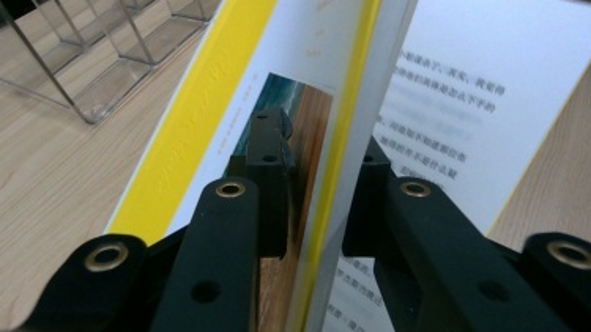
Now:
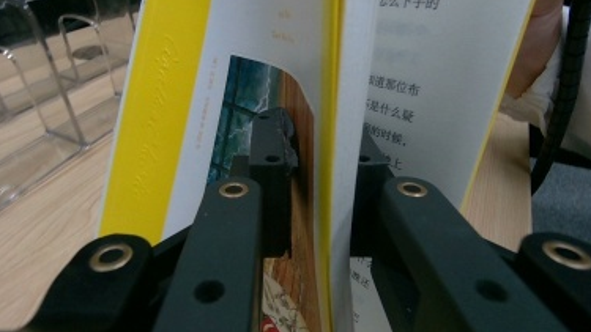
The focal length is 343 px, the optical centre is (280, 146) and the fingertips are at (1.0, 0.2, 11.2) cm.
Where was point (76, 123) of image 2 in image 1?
[144, 45]
